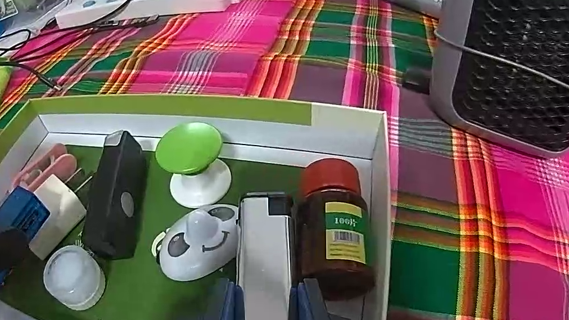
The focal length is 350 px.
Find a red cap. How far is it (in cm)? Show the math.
Location: (328, 172)
Edges: (301, 178), (358, 176)
Span in pixels = √((358 - 301)² + (178 - 176)²) = 57 px
True span ≈ 2.5 cm
Depth = focal length · true span / span in pixels = 350 · 2.5 / 57 = 15.4 cm
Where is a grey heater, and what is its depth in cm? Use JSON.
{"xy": [528, 30], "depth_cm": 12.3}
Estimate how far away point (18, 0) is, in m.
0.420
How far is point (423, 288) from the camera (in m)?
0.142
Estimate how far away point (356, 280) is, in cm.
12.3
